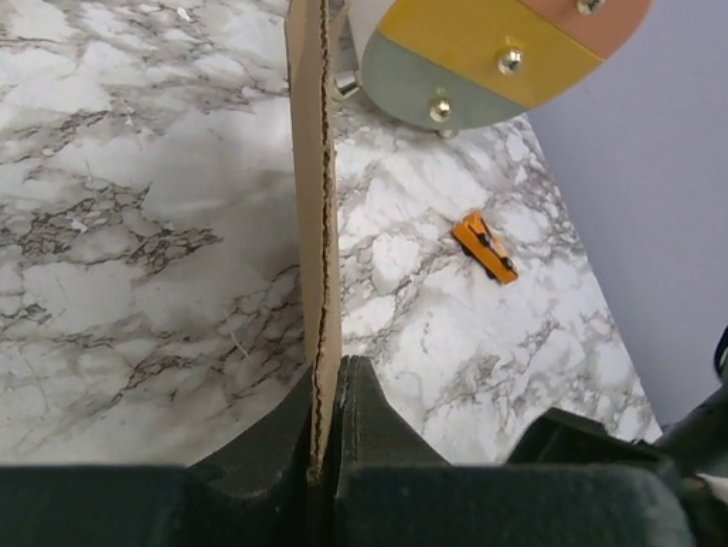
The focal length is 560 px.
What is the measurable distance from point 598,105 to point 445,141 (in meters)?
0.279

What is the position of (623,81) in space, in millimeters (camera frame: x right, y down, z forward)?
(343, -253, 737)

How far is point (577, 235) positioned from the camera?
773mm

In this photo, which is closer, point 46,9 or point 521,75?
point 46,9

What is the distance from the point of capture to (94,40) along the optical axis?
14.68 inches

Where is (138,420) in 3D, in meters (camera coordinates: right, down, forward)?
(-0.126, 0.082, 0.306)

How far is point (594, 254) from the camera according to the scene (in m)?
0.797

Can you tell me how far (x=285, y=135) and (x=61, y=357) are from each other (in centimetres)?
25.0

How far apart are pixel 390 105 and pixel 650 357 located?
0.535m

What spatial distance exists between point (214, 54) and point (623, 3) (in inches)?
12.82

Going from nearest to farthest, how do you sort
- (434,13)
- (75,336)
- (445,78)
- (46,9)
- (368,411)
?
(368,411), (75,336), (46,9), (434,13), (445,78)

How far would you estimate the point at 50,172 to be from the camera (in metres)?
0.323

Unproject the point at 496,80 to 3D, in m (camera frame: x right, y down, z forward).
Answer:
(0.118, -0.172, 0.502)

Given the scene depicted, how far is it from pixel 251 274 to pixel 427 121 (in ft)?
0.855

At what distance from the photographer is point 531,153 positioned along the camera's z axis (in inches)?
30.10

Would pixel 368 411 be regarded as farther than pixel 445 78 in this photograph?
No

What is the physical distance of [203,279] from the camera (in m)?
0.364

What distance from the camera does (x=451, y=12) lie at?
0.418 metres

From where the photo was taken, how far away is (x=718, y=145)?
680 mm

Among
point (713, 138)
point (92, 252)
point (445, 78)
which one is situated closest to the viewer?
point (92, 252)

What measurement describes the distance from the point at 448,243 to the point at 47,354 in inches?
14.87

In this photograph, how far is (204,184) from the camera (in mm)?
392

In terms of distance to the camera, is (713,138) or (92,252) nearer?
(92,252)
